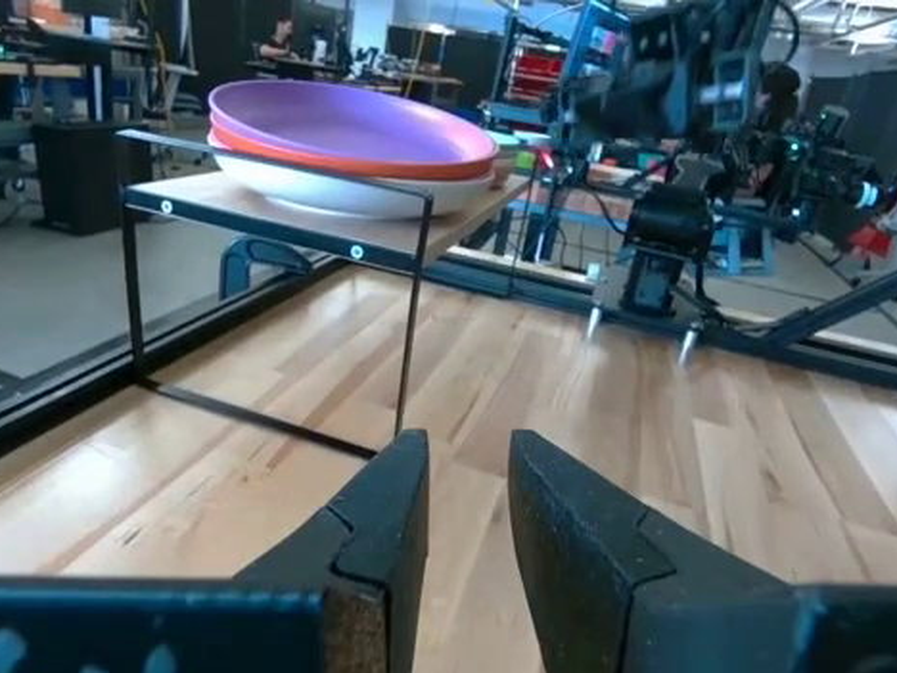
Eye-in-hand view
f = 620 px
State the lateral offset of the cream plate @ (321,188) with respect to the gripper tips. Left 66 millimeters
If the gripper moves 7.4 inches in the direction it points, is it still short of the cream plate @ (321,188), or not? Yes
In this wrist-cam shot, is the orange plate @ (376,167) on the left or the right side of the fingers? Left
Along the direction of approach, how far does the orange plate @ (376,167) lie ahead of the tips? Around 271 millimeters
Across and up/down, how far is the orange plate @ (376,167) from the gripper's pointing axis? Left 36 millimeters; up 32 millimeters
